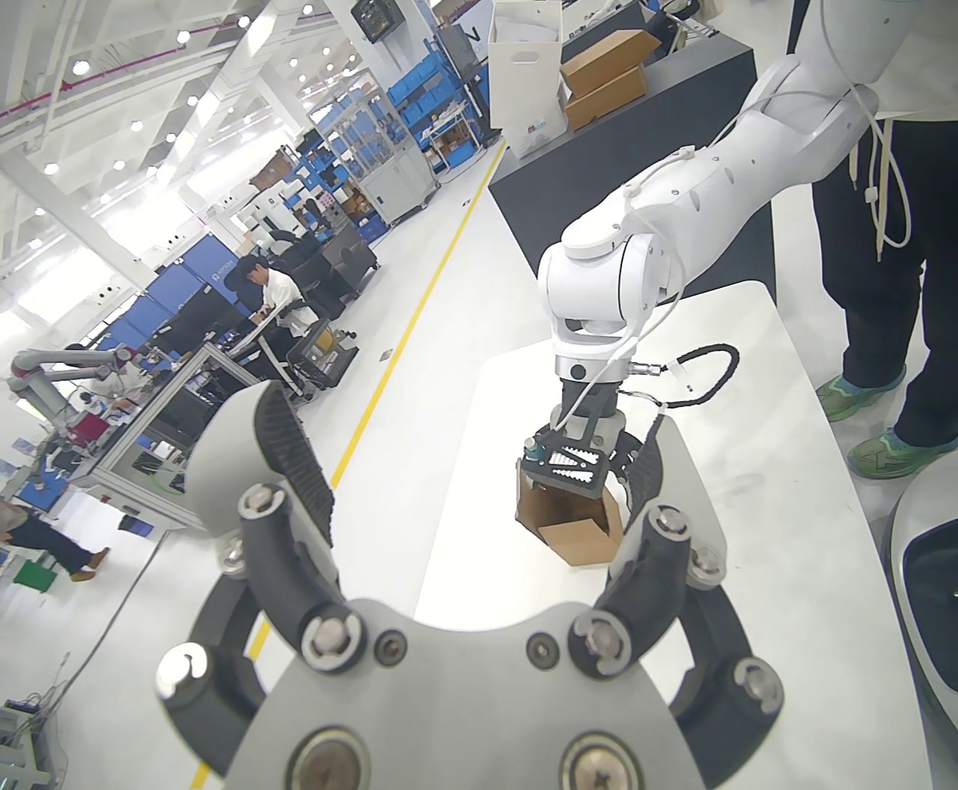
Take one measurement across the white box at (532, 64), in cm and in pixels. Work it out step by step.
Real size ≈ 19.6 cm
Endpoints: (489, 64), (560, 64)
Size in pixels = 560 − 489 = 71 px
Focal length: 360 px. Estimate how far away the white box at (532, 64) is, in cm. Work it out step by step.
Distance = focal length × real size ÷ size in pixels = 360 × 19.6 ÷ 71 = 99.4 cm
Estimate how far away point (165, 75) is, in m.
4.736
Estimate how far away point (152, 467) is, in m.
2.416
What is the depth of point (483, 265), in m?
3.004
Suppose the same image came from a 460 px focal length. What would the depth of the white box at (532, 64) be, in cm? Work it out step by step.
Distance = focal length × real size ÷ size in pixels = 460 × 19.6 ÷ 71 = 127.0 cm
